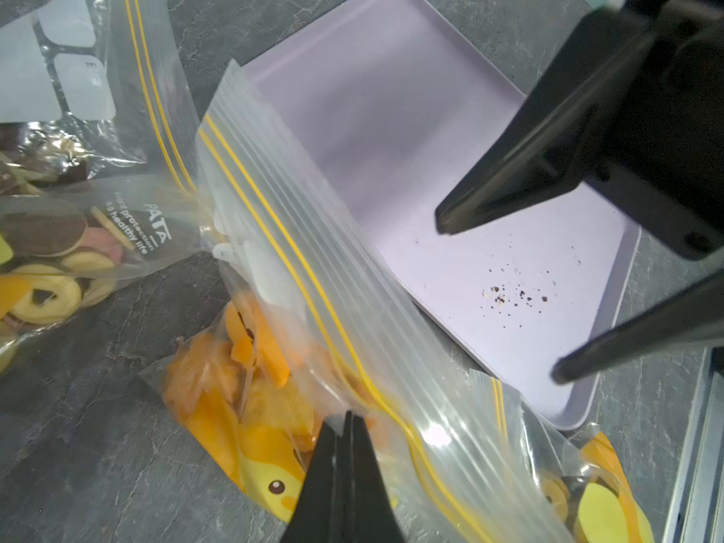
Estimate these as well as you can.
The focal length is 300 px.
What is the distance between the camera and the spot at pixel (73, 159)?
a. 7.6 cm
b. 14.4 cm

b.

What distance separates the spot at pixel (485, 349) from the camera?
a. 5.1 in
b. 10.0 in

b.

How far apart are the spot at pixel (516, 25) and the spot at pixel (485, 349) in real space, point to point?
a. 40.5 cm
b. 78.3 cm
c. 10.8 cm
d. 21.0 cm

a.

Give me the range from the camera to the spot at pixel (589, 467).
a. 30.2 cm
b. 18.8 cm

b.

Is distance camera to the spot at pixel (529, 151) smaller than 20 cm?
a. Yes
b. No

a.

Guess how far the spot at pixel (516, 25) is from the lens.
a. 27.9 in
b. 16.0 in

b.

